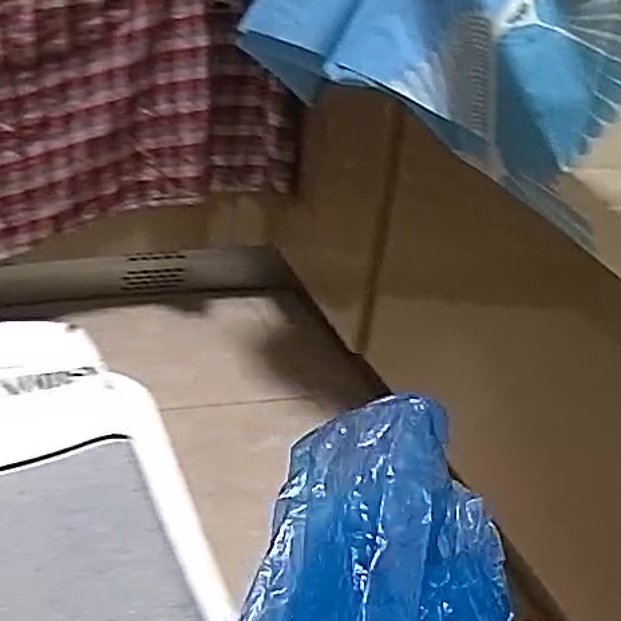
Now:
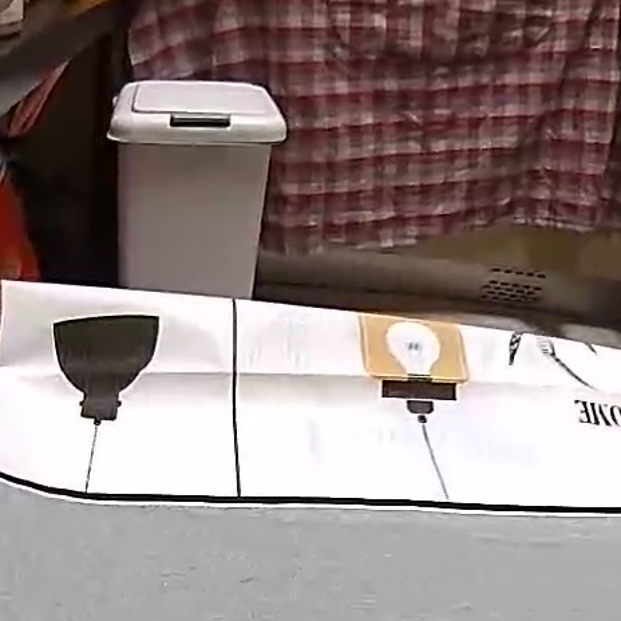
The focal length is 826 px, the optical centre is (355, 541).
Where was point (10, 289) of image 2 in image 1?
out of view
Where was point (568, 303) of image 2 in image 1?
[215, 278]
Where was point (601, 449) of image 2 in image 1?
out of view
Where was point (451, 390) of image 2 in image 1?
out of view
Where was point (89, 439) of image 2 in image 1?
out of view
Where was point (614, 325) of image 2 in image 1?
[262, 291]
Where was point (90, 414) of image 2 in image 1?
out of view
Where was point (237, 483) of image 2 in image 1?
out of view
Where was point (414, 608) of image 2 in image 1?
out of view
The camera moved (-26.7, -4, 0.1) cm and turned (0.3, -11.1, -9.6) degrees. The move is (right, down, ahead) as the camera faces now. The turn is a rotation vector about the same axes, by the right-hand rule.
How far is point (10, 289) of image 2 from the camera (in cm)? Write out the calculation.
Same point in image 1: out of view, so can't triangulate
Depth ≈ 40.1 cm
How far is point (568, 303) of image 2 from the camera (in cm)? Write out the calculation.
Same point in image 1: (215, 278)
Lens distortion: too large to triangulate
Depth ≈ 129.6 cm
